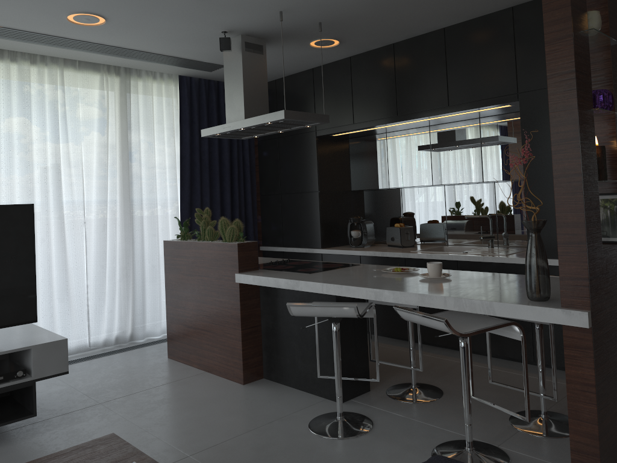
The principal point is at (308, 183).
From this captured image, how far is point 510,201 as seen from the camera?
4.53m

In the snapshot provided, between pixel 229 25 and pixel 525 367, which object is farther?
pixel 229 25

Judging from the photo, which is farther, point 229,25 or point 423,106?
point 423,106

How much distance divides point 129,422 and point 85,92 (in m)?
2.93

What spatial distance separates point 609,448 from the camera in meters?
2.08

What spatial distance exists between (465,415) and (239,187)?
3795 millimetres

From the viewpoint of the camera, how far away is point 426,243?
5.13 metres

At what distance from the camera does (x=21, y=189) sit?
4.37m

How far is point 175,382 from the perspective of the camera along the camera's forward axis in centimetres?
375

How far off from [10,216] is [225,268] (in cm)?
139

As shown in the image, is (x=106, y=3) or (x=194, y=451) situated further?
(x=106, y=3)

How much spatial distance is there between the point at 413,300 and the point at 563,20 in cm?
139

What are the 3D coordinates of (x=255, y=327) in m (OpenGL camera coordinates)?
(-0.37, -1.00, -3.72)

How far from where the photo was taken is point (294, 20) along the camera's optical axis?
389 centimetres

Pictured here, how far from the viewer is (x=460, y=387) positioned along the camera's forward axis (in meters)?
3.39

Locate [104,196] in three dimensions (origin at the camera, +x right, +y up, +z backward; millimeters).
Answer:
(-1826, -110, -4766)

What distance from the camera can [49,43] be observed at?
4122 millimetres

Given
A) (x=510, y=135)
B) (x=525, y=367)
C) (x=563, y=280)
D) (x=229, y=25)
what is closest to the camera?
(x=563, y=280)

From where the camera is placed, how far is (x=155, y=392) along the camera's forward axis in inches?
140

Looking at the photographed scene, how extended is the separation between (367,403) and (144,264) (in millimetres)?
2730

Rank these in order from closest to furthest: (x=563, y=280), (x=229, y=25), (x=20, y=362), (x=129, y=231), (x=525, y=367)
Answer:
(x=563, y=280) → (x=525, y=367) → (x=20, y=362) → (x=229, y=25) → (x=129, y=231)

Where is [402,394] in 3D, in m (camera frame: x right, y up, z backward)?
(0.58, -1.29, -3.27)

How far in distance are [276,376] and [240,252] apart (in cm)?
88
